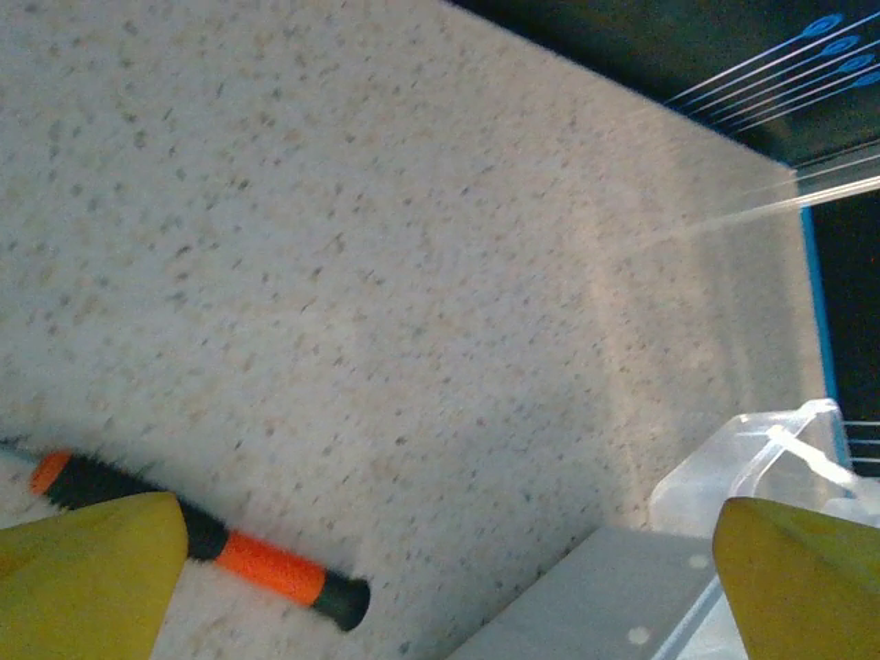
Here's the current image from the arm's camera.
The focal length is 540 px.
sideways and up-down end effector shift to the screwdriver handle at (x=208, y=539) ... left: 0.062 metres, then down: 0.038 metres
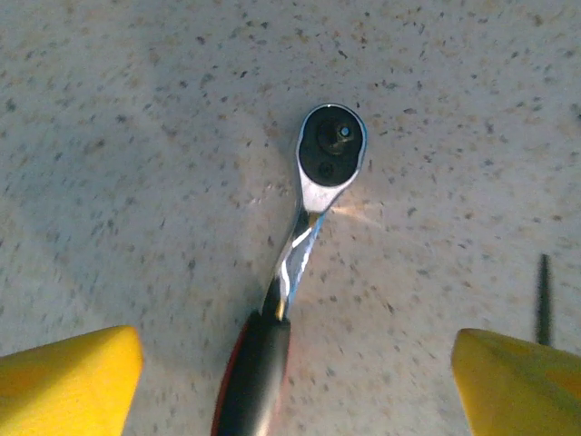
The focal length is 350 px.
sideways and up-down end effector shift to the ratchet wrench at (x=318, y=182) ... right: 0.008 metres, then up: 0.027 metres
